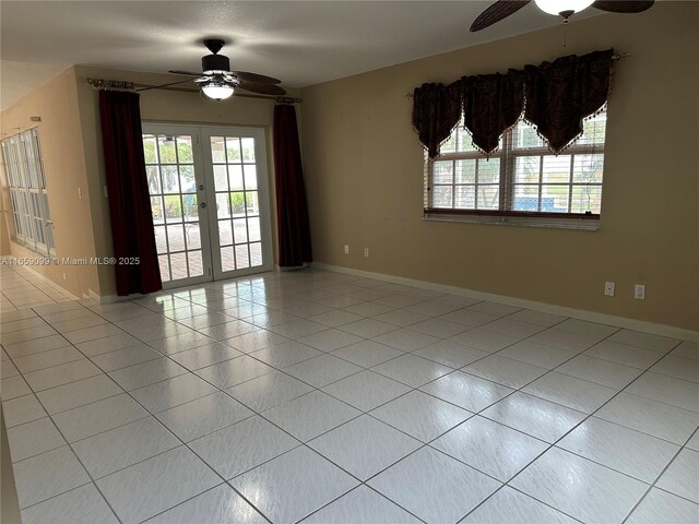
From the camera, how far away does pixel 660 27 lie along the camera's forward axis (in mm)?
3379

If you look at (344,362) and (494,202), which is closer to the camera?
(344,362)

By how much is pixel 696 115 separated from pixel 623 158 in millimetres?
523

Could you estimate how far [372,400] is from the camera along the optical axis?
274 cm

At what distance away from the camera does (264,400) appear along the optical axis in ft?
9.12

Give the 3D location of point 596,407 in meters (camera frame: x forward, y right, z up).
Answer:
(2.59, 1.35, -0.80)

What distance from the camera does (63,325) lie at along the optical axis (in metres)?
4.36

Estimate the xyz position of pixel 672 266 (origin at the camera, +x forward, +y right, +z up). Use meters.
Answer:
(3.53, 2.41, -0.04)

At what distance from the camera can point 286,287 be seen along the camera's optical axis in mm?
5609

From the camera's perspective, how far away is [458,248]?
4895 mm

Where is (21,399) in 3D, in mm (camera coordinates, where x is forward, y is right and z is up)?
(2885, -2003, -837)

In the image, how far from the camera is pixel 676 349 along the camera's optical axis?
3357 millimetres

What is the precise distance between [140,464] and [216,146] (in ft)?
14.5

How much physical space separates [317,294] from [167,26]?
114 inches

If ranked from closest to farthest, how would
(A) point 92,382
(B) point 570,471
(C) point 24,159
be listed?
(B) point 570,471 < (A) point 92,382 < (C) point 24,159

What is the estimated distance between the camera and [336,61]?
4.92 meters

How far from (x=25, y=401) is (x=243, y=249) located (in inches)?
143

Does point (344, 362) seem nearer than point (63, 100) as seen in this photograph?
Yes

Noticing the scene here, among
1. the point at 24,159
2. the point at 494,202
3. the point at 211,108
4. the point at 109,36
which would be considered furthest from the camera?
the point at 24,159

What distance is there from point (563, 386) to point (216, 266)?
444cm

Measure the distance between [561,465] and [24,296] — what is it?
623cm

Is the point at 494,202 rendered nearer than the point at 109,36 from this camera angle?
No

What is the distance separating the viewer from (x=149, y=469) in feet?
7.05
